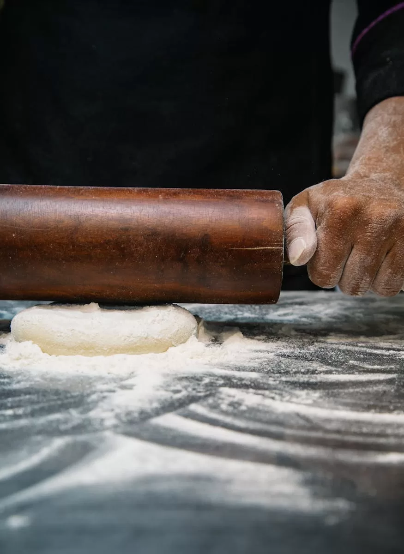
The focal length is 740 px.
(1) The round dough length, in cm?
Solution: Approximately 13.0cm.
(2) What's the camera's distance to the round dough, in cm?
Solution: Approximately 51.7cm.
